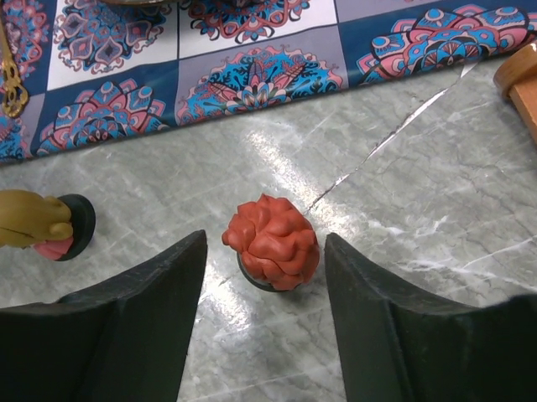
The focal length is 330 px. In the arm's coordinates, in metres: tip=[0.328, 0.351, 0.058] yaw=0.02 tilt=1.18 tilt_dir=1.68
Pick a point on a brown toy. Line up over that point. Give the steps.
Brown toy: at (273, 239)
Where the gripper would land: (263, 240)
Offset right in the picture: about 0.007 m
Offset up in the picture: about -0.002 m
Picture right, in the arm's axes = (cos(yaw), sin(yaw)) = (cos(0.02), sin(0.02)) = (1.000, 0.020)
Picture up, in the arm's axes = (-sin(yaw), cos(yaw)) = (-0.020, 1.000)
Move = offset right * picture right + offset up * picture up = 0.007 * (1.000, 0.020) + (-0.002) * (-0.020, 1.000) = (0.007, -0.002) m
New position = tip + move = (0.328, 0.351) + (0.007, -0.002) = (0.335, 0.349) m
Distance to move = sqrt(0.007^2 + (-0.002)^2) = 0.007 m
Already lined up (within 0.02 m)? 0.007 < 0.02, so yes
